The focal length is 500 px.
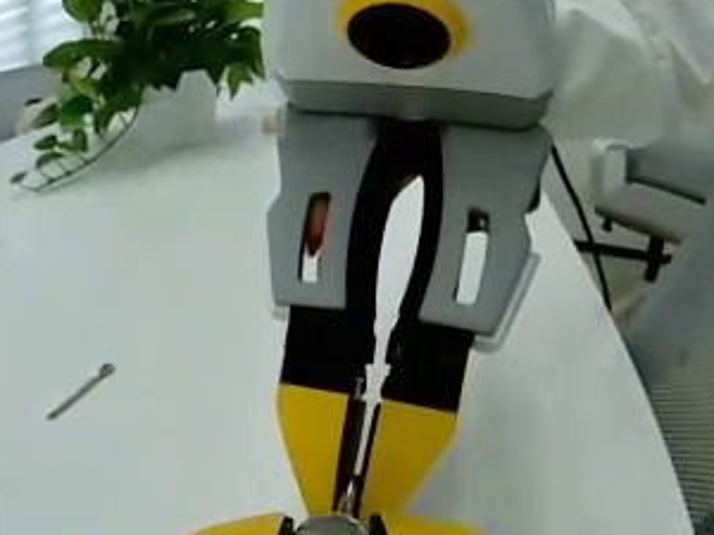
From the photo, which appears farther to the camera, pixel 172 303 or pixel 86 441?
pixel 172 303

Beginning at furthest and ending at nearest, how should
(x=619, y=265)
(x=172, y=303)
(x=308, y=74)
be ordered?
(x=619, y=265) → (x=172, y=303) → (x=308, y=74)

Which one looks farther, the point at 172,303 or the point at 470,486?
the point at 172,303

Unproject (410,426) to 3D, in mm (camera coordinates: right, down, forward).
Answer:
(15, 42, 129)

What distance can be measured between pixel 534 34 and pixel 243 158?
2.149 feet

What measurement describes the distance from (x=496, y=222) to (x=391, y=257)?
0.899ft

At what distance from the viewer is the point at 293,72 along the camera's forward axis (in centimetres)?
12.4

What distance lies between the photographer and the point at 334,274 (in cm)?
13.9

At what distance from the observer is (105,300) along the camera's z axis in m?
0.334

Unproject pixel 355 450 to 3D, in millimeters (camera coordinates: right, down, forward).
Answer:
(0, 51, 134)

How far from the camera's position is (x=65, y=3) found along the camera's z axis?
2.148ft

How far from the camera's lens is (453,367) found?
5.15 inches

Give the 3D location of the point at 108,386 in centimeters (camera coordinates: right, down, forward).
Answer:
(-13.7, 6.5, 25.0)

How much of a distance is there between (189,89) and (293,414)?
2.312ft

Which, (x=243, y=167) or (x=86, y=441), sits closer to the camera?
(x=86, y=441)

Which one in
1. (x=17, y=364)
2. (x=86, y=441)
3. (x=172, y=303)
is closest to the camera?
(x=86, y=441)

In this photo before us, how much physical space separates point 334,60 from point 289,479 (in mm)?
168

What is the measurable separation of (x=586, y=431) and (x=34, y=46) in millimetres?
3450

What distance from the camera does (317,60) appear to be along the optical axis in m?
0.117

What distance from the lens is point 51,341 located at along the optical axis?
28.4 cm

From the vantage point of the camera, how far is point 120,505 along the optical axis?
18.0 cm

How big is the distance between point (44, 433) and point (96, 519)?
68 mm

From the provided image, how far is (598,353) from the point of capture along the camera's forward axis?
11.61 inches
